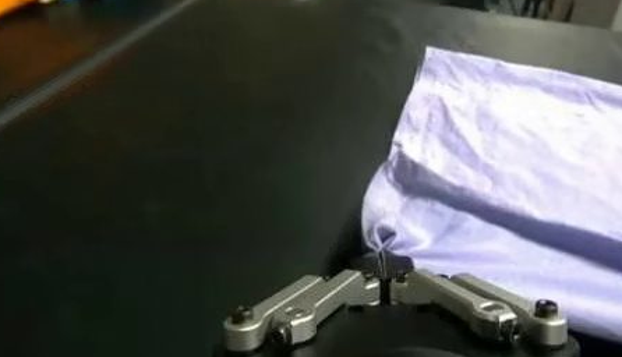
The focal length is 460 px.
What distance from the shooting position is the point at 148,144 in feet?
1.18

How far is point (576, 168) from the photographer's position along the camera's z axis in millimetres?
316

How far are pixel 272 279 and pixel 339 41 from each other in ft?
0.98

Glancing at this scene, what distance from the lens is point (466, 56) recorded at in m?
0.43

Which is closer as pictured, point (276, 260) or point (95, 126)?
point (276, 260)

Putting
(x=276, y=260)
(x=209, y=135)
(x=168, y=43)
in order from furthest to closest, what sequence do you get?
(x=168, y=43), (x=209, y=135), (x=276, y=260)

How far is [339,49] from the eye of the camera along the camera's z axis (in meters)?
0.47

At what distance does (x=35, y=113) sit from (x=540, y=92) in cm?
43.3

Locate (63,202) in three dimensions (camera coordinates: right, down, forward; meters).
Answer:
(-0.160, 0.015, 0.318)

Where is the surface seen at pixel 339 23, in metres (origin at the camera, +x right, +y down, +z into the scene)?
(0.033, -0.176, 0.511)

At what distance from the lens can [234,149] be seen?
351 millimetres

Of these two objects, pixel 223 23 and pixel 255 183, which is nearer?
pixel 255 183

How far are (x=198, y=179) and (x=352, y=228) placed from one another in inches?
4.51

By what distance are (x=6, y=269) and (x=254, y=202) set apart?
0.464 ft

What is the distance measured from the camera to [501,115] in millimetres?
366

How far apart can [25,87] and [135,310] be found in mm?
280

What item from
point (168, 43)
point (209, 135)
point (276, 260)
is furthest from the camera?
point (168, 43)

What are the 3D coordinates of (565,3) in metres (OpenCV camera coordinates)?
(1.024, -0.703, 1.703)

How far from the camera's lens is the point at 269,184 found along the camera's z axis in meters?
0.32

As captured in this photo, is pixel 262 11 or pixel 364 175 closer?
pixel 364 175

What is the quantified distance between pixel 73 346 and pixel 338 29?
15.11 inches

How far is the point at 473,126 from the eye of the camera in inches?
13.85

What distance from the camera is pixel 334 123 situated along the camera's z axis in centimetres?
37.0
